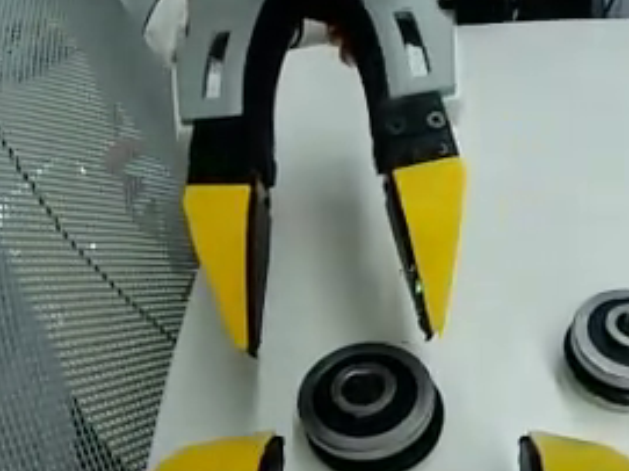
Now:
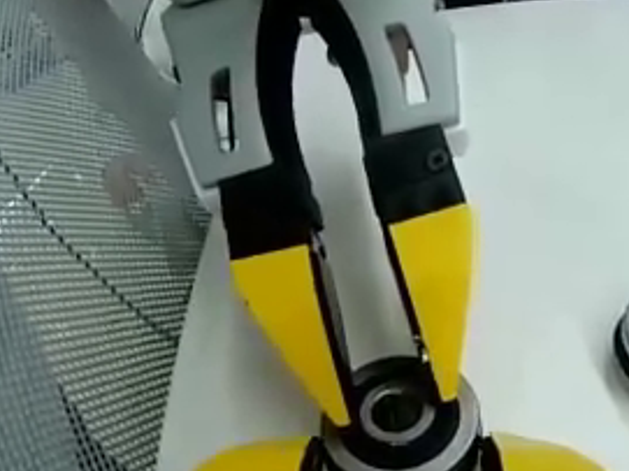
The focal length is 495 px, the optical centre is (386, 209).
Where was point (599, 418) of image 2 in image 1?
[546, 410]
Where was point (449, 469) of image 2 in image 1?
[408, 437]
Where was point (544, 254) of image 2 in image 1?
[511, 260]
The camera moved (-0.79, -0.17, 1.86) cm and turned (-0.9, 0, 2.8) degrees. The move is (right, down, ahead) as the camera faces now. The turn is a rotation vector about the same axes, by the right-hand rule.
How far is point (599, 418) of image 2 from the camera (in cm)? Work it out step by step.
Same point in image 1: (546, 410)
Lens distortion: too large to triangulate
Depth by eye ≈ 12.5 cm
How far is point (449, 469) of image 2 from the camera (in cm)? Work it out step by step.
Same point in image 1: (408, 437)
Lens distortion: too large to triangulate
Depth by eye ≈ 10.7 cm
